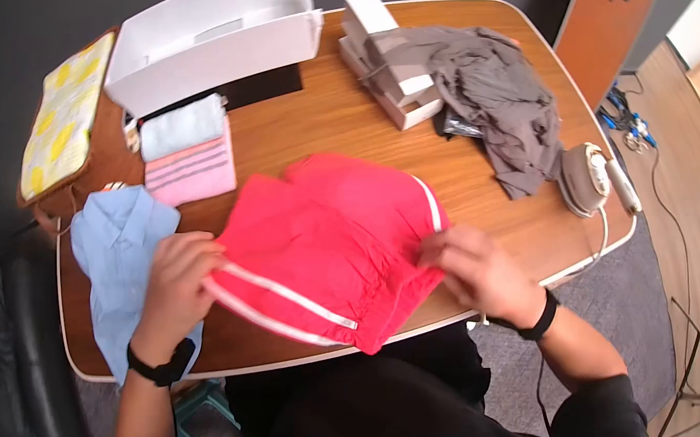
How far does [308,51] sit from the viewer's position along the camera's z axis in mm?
488

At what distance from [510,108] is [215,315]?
624 mm

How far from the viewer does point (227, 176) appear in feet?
1.721

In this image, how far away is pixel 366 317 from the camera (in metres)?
0.354

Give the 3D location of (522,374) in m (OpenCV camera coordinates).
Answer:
(0.682, 0.631, 1.026)

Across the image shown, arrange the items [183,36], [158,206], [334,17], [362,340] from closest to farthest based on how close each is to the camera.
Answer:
[362,340] → [158,206] → [183,36] → [334,17]

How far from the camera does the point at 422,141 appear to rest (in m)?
0.549

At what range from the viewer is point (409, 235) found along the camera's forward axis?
0.425 m

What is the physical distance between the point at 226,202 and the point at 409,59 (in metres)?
0.397

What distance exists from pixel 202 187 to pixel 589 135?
839 mm

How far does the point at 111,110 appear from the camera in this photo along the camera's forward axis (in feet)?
1.404

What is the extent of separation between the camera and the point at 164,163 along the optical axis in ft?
1.705

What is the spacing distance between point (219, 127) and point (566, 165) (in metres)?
0.650

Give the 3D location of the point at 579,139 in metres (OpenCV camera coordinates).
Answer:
(0.540, -0.181, 0.592)

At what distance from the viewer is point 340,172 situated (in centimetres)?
49.6

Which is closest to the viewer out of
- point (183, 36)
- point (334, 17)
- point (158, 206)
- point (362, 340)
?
point (362, 340)

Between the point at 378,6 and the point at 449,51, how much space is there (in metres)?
0.155

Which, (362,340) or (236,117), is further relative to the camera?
(236,117)

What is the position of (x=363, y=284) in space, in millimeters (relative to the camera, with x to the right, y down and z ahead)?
(16, 78, 371)

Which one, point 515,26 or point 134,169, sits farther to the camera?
point 515,26

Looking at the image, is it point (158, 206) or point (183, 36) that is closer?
point (158, 206)

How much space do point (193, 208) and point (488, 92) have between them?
55.5cm

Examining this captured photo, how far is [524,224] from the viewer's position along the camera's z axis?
510mm
